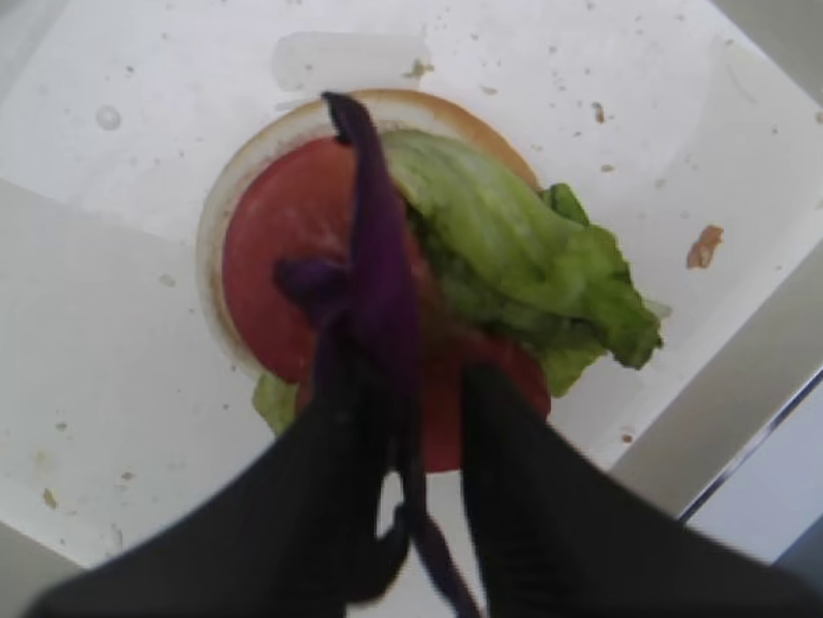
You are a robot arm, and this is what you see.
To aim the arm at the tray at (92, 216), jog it 0.082 m left and 0.015 m up.
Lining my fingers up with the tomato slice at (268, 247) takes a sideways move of 0.033 m left.
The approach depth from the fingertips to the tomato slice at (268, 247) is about 0.039 m.
